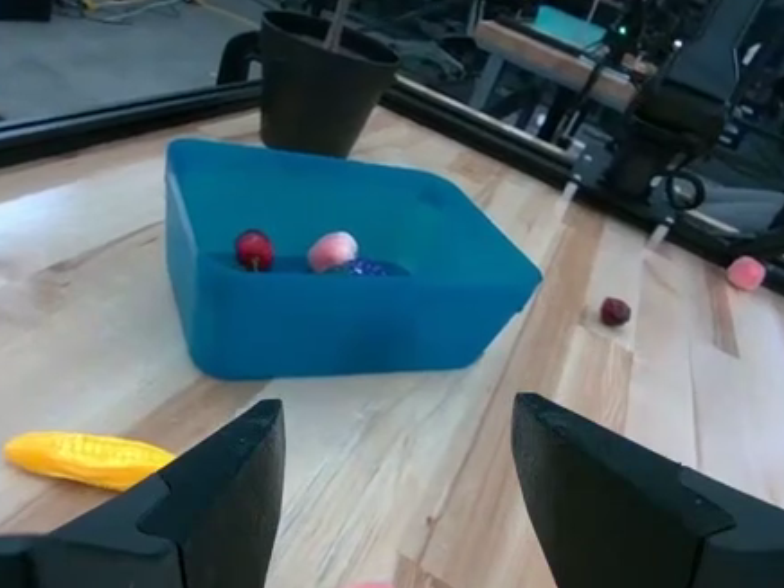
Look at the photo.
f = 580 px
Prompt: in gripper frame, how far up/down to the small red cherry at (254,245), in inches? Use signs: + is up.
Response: -0.9

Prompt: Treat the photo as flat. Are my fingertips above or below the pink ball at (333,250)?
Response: below

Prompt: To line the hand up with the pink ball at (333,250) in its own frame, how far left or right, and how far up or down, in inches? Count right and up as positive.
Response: -0.6, -1.0

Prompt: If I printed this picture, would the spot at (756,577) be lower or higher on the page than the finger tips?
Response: lower

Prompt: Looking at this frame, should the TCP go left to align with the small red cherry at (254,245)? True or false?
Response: true

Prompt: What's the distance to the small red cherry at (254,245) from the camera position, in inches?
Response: 13.8

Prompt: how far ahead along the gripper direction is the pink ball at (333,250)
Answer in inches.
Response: 10.0

